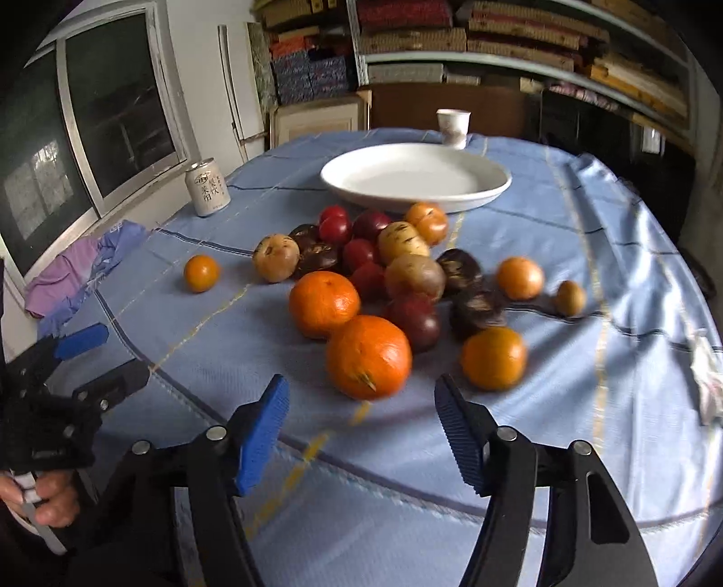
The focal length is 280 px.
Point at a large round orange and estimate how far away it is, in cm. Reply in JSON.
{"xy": [368, 357], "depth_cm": 13.3}
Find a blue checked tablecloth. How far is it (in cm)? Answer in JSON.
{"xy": [588, 384], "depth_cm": 13.7}
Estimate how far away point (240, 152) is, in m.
1.363
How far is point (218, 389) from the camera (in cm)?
15.9
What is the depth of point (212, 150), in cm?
119.0
